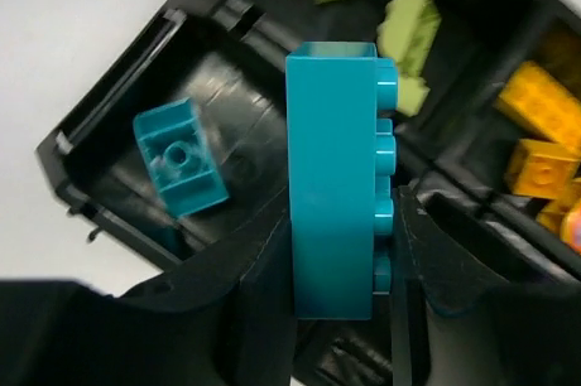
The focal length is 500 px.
(1) Please estimate the real-world length of the small teal plastic brick at (169,133), taking its longest visible dimension. Roughly is fine.
Solution: I'd guess 61 mm.
(2) Would the small teal plastic brick at (169,133) make it through a 70 mm-wide passage?
Solution: yes
